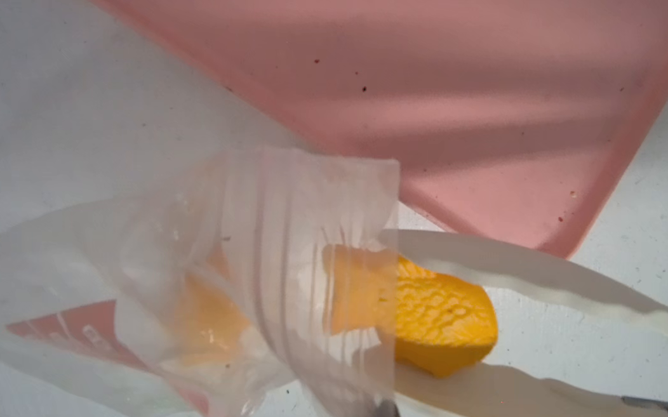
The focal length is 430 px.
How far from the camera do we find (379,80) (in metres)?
0.193

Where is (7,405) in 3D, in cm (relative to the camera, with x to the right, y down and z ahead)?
(-13.9, 7.7, 19.4)

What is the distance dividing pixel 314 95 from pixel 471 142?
0.086 metres

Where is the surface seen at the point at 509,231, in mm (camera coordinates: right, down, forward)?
(99, 11, 241)

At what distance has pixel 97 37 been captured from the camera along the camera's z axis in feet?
0.525

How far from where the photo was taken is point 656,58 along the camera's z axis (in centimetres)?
23.0

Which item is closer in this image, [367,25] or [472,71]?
[367,25]

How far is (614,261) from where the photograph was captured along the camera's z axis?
271 millimetres

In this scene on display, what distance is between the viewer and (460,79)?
20.3 cm

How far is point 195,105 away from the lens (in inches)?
6.96

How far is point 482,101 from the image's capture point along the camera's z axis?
0.210 metres

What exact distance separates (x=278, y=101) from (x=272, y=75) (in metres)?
0.011

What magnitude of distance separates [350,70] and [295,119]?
3.2 cm

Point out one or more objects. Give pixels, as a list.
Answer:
- bag (128, 293)

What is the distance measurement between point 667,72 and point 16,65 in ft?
1.039

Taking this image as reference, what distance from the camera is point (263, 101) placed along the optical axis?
182 millimetres

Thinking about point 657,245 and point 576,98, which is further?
point 657,245

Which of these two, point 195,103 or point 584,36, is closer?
point 195,103
